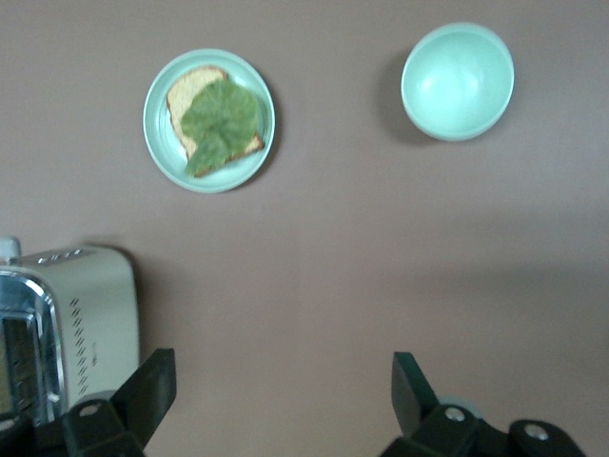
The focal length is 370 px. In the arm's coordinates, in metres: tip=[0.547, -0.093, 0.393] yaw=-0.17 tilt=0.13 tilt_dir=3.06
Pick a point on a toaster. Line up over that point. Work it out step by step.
Toaster: pixel (90, 314)
Where the gripper would land: (334, 247)
Gap right in the picture ≈ -0.320 m
Gap up in the picture ≈ -0.074 m
Picture right, in the arm's axes = (cos(yaw), sin(yaw)) = (cos(-0.17), sin(-0.17)) = (0.986, -0.169)
Picture up, in the arm's axes = (-sin(yaw), cos(yaw)) = (0.169, 0.986)
Move = gap right × picture right + gap up × picture up = -0.320 × (0.986, -0.169) + (-0.074) × (0.169, 0.986) = (-0.328, -0.019) m
New position = tip + move = (0.547, -0.093) + (-0.328, -0.019) = (0.219, -0.112) m
Distance to move = √((-0.328)² + (-0.019)²) = 0.329 m
Lined up to begin with (within 0.02 m)? 0.329 ≥ 0.02, so no
